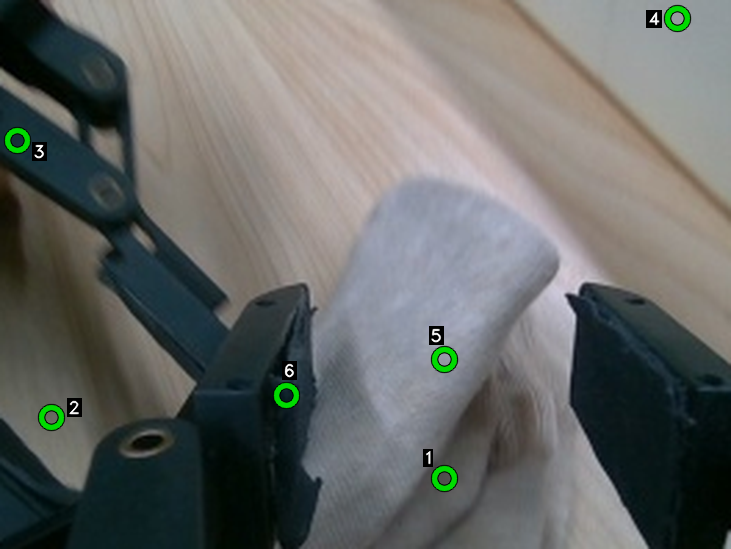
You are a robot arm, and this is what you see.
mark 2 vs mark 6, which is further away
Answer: mark 2
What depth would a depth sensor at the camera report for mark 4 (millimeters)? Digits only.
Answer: 143
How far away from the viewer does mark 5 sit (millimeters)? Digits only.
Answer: 103
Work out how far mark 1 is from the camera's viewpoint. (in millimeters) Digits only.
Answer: 122
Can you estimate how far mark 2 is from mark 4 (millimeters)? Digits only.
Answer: 187
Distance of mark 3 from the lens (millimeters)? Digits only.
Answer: 111
